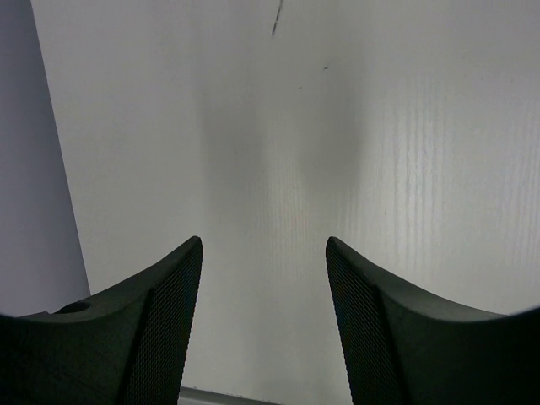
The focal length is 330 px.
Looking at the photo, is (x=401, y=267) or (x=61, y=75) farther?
(x=61, y=75)

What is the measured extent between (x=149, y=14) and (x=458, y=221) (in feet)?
0.866

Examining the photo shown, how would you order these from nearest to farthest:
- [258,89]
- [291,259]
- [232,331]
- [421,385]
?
[421,385] < [258,89] < [291,259] < [232,331]

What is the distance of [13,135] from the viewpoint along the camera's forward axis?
275 millimetres

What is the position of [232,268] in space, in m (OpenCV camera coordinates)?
(-0.032, 0.054, 0.279)

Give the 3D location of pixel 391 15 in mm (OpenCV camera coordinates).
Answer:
(75, -117, 203)

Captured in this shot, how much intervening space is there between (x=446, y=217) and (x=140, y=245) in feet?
0.820

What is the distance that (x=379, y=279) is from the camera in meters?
0.095

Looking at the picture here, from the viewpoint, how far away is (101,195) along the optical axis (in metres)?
0.293

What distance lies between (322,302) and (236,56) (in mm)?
198

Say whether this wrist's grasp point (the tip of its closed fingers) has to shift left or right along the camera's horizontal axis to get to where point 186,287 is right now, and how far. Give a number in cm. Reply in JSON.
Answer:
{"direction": "left", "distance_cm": 2.7}

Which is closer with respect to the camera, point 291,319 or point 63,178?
point 291,319

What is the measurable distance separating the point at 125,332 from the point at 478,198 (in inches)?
8.93

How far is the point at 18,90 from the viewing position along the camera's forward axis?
0.277 metres

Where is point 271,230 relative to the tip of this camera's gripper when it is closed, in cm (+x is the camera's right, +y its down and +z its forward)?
(0.4, 0.3, 11.2)

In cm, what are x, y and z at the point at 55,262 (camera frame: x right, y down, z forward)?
(-20.8, 5.6, 31.6)

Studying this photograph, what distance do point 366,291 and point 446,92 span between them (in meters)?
0.170

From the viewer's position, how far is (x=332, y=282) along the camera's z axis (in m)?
0.147

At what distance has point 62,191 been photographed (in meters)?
0.321

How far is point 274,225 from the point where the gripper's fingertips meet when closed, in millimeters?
110

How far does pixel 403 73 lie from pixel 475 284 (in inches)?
6.09

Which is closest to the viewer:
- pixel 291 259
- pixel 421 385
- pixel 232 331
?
pixel 421 385

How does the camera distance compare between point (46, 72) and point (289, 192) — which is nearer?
point (289, 192)

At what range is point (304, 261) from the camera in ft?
0.856

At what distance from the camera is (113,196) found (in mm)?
290

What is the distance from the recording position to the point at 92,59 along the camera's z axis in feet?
0.853

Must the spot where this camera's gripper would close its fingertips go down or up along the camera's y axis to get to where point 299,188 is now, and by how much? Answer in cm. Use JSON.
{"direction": "up", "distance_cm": 3.0}
